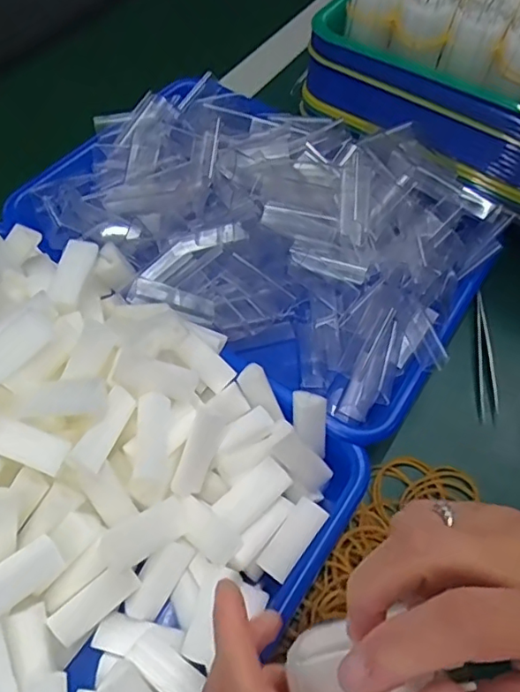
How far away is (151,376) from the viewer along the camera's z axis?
0.298 m

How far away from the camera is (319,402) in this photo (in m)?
0.322

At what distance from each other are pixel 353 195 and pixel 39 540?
283mm

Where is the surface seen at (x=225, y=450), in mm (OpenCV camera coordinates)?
(-20, 59, 315)

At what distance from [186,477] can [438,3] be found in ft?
1.219

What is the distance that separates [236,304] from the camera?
0.382m

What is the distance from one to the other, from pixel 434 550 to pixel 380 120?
37.0 centimetres

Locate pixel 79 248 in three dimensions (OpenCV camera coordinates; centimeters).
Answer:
(-10.9, -5.9, 33.2)

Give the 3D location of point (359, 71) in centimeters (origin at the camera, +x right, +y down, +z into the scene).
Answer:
(7.9, -21.7, 43.7)

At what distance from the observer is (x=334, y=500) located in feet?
1.112

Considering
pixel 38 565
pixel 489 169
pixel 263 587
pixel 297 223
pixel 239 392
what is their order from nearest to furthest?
pixel 38 565 → pixel 263 587 → pixel 239 392 → pixel 297 223 → pixel 489 169

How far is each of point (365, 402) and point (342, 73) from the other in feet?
0.889

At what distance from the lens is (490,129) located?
413 millimetres

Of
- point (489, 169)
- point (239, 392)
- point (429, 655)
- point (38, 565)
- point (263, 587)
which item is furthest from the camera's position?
point (489, 169)

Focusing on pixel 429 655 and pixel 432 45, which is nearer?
pixel 429 655

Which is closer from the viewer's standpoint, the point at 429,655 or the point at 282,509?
the point at 429,655

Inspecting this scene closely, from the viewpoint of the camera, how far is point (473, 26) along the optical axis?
15.55 inches

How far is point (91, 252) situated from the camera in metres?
0.332

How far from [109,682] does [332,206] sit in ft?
1.027

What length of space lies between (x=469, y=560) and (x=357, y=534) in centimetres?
14.3

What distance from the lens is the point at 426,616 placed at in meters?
0.171

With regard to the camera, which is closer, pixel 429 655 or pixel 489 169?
pixel 429 655

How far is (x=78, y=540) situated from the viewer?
0.273 m
